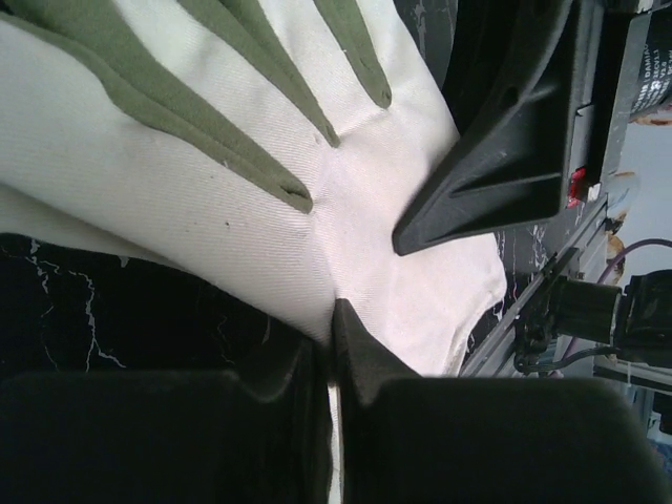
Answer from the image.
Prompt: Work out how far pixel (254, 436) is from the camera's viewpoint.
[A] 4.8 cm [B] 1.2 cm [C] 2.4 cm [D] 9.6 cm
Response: [A]

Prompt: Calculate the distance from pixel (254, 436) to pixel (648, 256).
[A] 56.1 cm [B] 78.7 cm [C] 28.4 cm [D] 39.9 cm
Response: [B]

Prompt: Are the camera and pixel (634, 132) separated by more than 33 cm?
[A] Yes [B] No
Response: [A]

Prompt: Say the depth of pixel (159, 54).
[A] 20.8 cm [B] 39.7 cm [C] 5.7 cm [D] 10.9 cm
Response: [D]

